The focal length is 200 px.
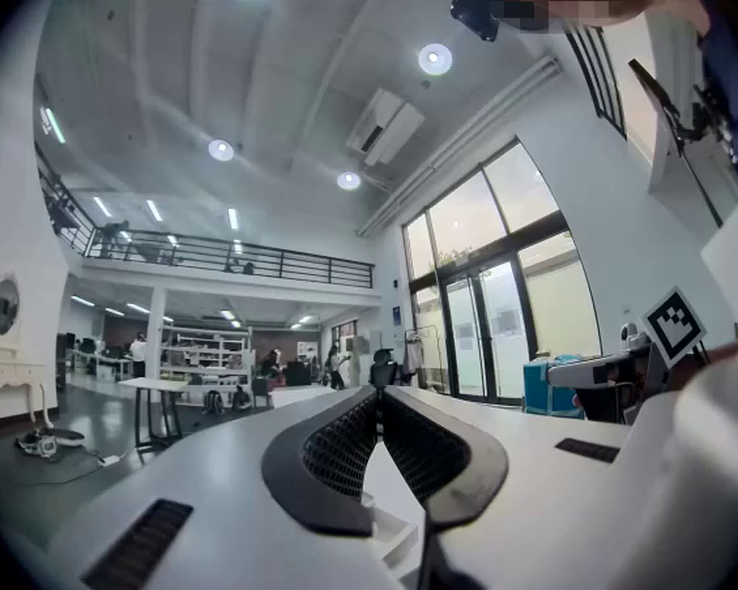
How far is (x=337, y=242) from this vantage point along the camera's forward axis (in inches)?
222.81

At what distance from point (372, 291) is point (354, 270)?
0.83m

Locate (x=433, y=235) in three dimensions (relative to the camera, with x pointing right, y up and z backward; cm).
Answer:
(147.2, 137.2, -427.1)

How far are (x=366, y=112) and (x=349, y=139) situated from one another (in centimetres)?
64.4

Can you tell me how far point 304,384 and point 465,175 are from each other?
16.655ft

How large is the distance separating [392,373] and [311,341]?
17.538ft

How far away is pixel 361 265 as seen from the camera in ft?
18.94

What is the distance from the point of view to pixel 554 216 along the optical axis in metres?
2.11

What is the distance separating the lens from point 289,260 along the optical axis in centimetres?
480.4

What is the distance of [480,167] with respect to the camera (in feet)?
10.44

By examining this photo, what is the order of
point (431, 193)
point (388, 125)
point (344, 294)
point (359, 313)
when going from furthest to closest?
point (359, 313) → point (344, 294) → point (431, 193) → point (388, 125)

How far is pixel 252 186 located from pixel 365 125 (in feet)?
11.19

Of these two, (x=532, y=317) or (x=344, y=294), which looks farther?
(x=344, y=294)

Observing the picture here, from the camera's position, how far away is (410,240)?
4943 mm

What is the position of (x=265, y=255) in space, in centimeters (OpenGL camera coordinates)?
(-255.5, 96.8, -451.8)

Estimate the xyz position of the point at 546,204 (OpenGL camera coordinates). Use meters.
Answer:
(2.743, 1.394, -2.206)

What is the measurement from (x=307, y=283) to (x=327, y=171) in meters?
3.16

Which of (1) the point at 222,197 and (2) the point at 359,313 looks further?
(2) the point at 359,313

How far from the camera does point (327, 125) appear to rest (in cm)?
361.1

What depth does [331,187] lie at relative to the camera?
17.506 feet

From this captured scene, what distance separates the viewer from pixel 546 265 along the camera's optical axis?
229.4 cm

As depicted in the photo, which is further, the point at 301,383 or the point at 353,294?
the point at 353,294

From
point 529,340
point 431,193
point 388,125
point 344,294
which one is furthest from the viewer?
point 344,294
